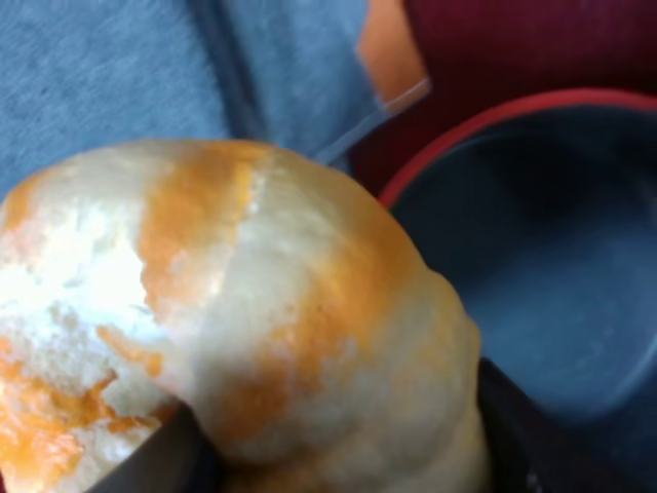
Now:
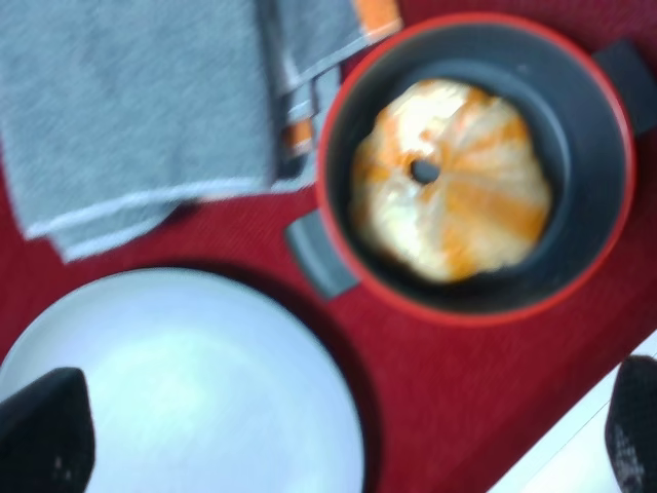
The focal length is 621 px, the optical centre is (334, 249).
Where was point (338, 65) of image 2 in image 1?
[345, 154]
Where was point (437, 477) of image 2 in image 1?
out of view
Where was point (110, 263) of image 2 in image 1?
hidden
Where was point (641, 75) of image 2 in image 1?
out of view
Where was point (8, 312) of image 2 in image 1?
out of view
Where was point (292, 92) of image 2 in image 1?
hidden
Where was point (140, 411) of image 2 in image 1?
out of view
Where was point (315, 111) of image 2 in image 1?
hidden
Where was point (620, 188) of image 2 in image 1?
out of view
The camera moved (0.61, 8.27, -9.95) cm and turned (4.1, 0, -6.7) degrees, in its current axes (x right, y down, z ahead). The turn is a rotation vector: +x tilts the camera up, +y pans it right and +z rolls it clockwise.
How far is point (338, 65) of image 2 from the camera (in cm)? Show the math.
Match in image 1: (345, 154)
Lens distortion: small
Corrected for the turn = (345, 154) rotated by (-4.1, 0, 6.7) degrees = (353, 201)
Parallax in y = 201 - 65 = 136 px
Pixels from centre = 201 - 249 = -48 px
Depth = (focal length * move down - pixels from centre * move ahead) / parallax = (621 * 8.27 - (-48) * (-9.95)) / 136 = (5135.67 - 477.6) / 136 = 4658.07 / 136 = 34.3 cm
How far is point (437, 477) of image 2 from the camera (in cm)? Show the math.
Match in image 1: out of view, so can't triangulate
Depth by eye ~ 37.1 cm
